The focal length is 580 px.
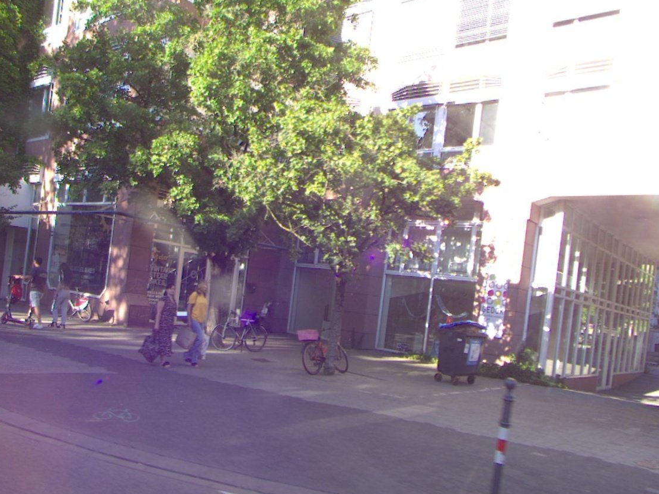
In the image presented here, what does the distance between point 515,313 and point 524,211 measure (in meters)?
2.75

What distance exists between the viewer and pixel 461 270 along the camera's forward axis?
62.6 ft

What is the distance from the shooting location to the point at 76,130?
1273 cm

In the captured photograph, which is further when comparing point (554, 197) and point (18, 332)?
point (554, 197)

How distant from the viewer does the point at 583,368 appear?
65.1 ft

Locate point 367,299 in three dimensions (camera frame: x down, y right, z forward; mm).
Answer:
(1704, 1243, 19705)

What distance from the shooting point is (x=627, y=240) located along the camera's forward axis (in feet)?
73.4

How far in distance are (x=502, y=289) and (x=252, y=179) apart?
26.4 feet

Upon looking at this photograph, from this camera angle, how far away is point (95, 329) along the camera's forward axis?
1595 centimetres

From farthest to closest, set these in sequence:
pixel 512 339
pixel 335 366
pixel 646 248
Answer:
pixel 646 248
pixel 512 339
pixel 335 366

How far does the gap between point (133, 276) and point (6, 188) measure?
7319 mm

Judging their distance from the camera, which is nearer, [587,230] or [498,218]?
[498,218]

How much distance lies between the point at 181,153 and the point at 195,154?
624 millimetres

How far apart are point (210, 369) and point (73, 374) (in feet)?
10.9

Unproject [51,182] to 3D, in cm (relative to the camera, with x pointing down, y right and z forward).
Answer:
(-223, -992, 2052)

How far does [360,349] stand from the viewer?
1951 centimetres

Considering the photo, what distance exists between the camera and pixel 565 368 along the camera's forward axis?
1828 cm

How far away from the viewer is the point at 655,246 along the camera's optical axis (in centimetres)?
2312

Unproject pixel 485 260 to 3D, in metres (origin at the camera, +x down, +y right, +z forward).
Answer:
(0.41, 4.52, 17.35)

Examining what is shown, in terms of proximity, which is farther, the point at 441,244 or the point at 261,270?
the point at 261,270

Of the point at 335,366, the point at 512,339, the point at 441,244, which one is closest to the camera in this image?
the point at 335,366

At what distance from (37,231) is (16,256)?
217 cm

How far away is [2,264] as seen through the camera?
21646mm
